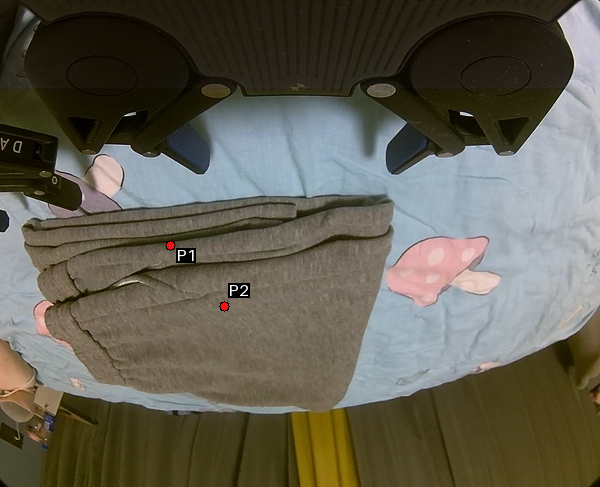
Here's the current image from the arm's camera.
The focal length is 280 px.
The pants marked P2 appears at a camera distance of 0.20 metres.
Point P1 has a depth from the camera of 0.18 metres.
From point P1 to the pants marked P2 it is 0.06 metres.
